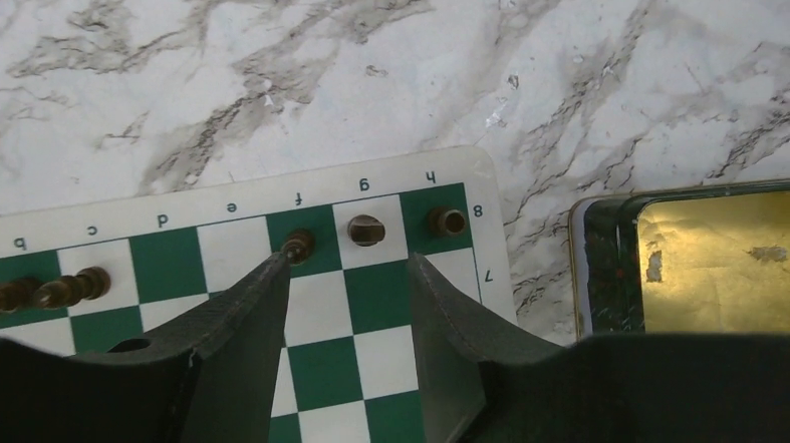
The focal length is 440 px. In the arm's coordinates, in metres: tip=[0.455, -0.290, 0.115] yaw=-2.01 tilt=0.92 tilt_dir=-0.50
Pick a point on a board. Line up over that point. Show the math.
Board: at (177, 243)
Spot straight below the gripper: (342, 249)
Error right in the image ≈ -0.089 m
Error up in the image ≈ 0.004 m
Image right, in the arm's axes = (cos(yaw), sin(yaw)) = (cos(-2.01), sin(-2.01)) = (-0.425, -0.905)
Image up, in the arm's axes = (-sin(yaw), cos(yaw)) = (0.905, -0.425)
Move = error right × image right + error up × image up = -0.089 × (-0.425, -0.905) + 0.004 × (0.905, -0.425) = (0.041, 0.079) m
Goal = tip + move = (0.455, -0.290) + (0.041, 0.079) = (0.496, -0.211) m
Length of the move = √(0.041² + 0.079²) = 0.089 m
Lined up to begin with (within 0.02 m)? 0.089 ≥ 0.02, so no
